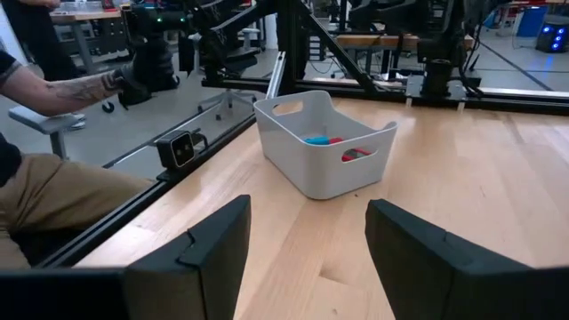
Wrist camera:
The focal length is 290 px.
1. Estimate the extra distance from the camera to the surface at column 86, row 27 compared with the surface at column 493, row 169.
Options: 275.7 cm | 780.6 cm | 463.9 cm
275.7 cm
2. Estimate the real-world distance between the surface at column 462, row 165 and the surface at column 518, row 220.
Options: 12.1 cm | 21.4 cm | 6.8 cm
12.1 cm
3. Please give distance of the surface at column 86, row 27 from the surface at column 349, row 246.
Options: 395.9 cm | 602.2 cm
395.9 cm
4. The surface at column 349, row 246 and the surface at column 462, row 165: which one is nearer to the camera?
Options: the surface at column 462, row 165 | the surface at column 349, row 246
the surface at column 349, row 246
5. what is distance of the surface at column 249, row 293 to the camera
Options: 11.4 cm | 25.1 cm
25.1 cm
